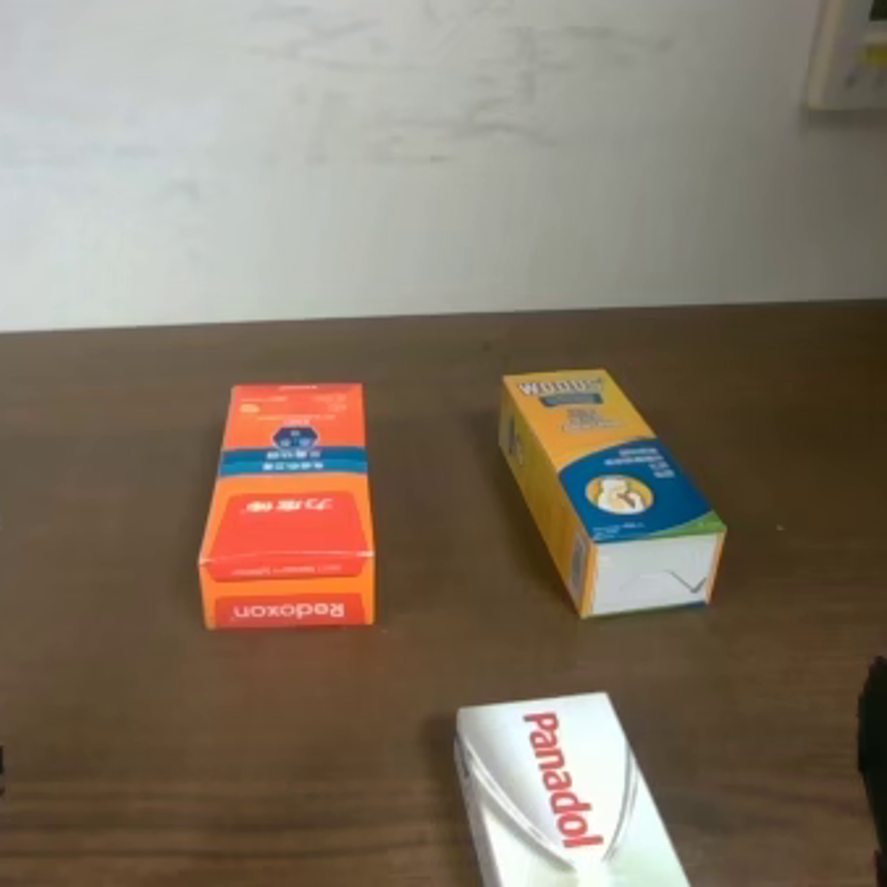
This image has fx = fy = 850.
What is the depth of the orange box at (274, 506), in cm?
35.5
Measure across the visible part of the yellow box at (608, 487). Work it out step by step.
True size ≈ 6.7 cm
Edges: (536, 523), (673, 457)
Size in pixels = √((673 − 536)² + (523 − 457)²) = 152 px
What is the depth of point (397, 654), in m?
0.34
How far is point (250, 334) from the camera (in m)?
0.60
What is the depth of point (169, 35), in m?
0.53
